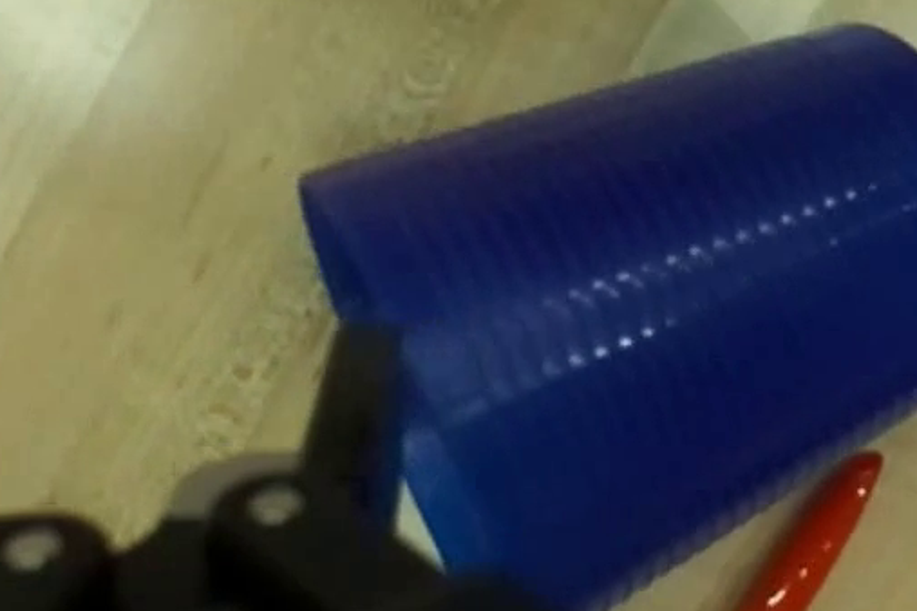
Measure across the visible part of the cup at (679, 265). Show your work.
Physical span ≈ 6.5 cm
Opposite edges: (629, 82), (750, 518)
Apparent span = √((750 − 629)² + (518 − 82)²) = 452 px
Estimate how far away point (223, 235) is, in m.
0.240
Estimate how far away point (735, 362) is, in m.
0.174
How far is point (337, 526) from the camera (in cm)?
11.1
